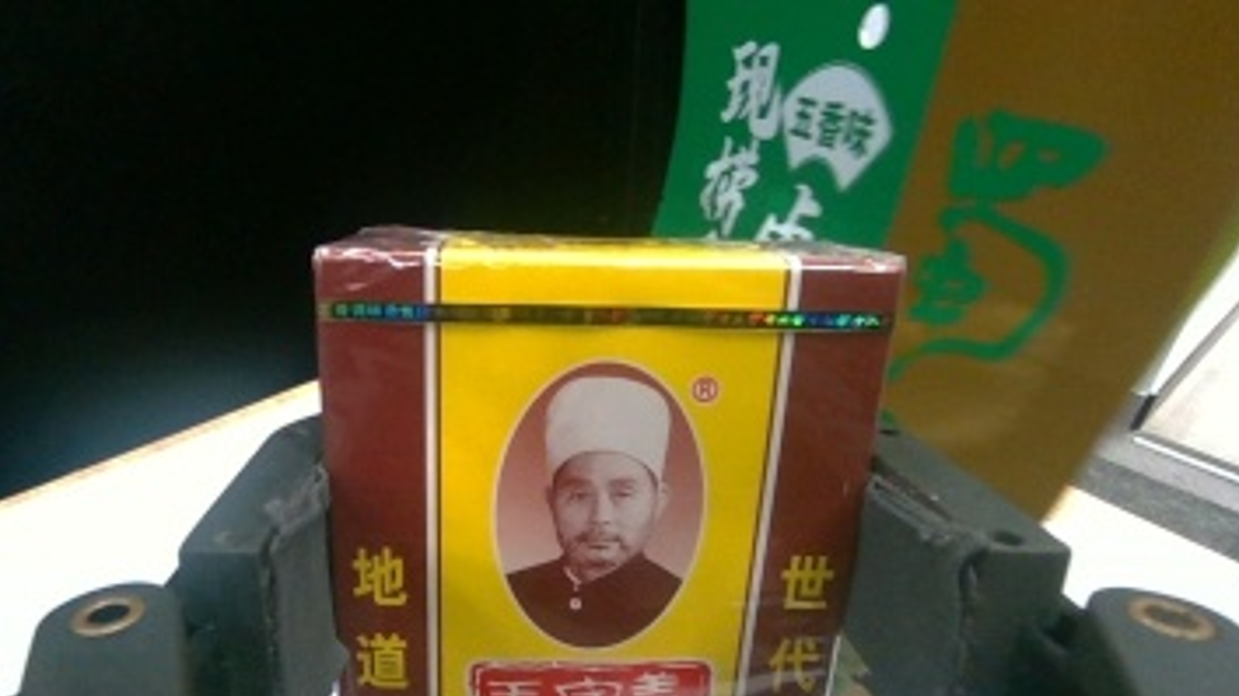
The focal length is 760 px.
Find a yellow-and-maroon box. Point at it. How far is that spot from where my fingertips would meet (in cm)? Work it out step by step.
Where the fingertips would meet: at (572, 477), depth ≈ 11.2 cm
Yellow-and-maroon box: at (603, 396), depth ≈ 7.9 cm
Forward = object depth - fingertip depth = 7.9 - 11.2 = -3.3 cm
Right of the fingertips ≈ 0.1 cm
Down from the fingertips ≈ -1.1 cm
Total distance = √(forward² + right² + down²) = √((-3.3)² + 0.1² + (-1.1)²) = 3.5 cm
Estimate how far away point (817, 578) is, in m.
0.08
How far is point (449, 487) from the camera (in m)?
0.08
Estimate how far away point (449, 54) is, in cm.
113.0
